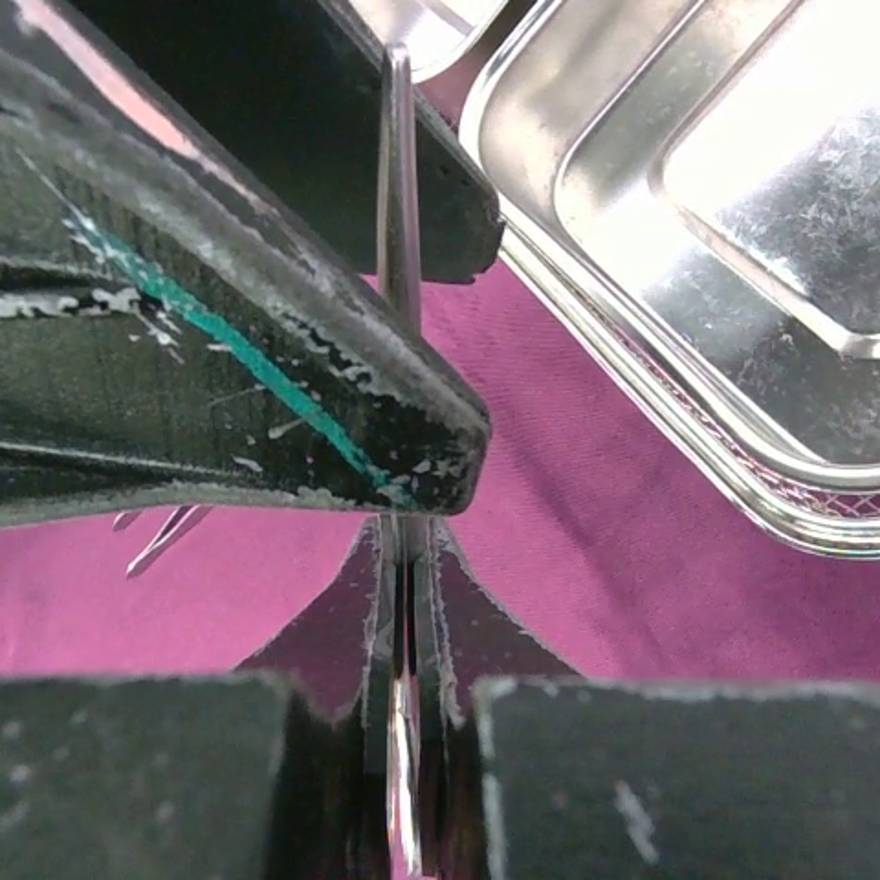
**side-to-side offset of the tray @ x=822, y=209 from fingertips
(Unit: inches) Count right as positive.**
4.3

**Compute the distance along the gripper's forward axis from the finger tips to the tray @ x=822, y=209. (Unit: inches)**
3.8

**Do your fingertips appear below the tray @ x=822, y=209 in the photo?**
yes

